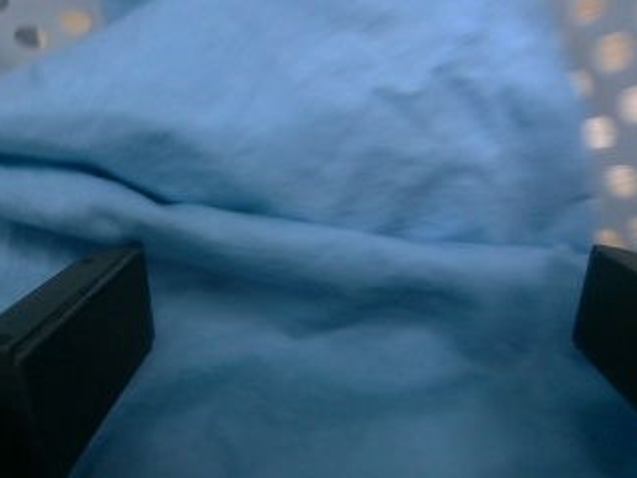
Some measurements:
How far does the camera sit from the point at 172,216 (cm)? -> The camera is separated from the point at 172,216 by 9.4cm.
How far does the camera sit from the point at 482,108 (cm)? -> The camera is separated from the point at 482,108 by 12.6cm.
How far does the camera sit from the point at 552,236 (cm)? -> The camera is separated from the point at 552,236 by 11.2cm.
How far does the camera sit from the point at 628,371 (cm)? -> The camera is separated from the point at 628,371 by 7.9cm.
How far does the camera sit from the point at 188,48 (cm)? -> The camera is separated from the point at 188,48 by 10.3cm.
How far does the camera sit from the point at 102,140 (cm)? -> The camera is separated from the point at 102,140 by 9.3cm.
